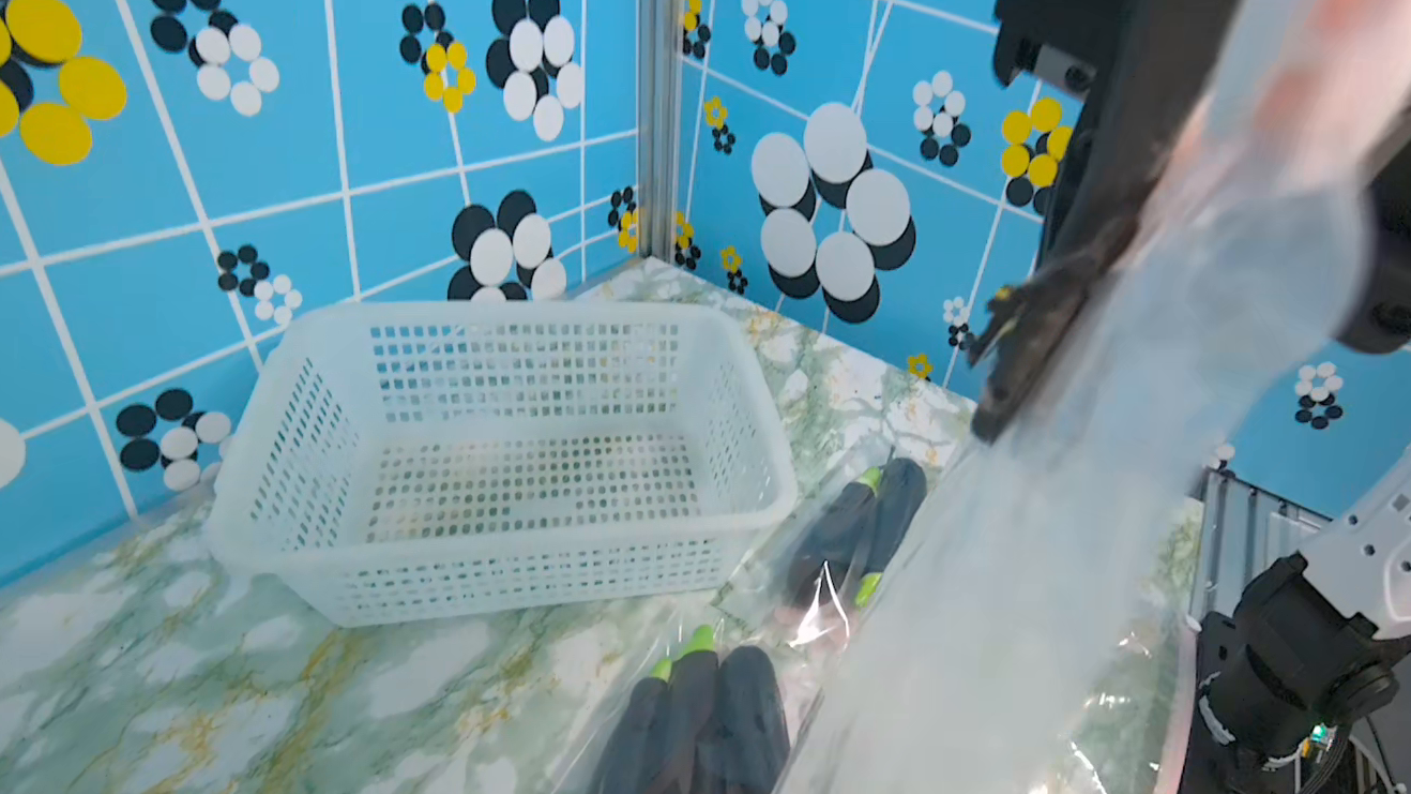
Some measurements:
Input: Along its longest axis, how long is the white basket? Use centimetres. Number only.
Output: 35.8
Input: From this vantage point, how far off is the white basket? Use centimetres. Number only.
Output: 62.8
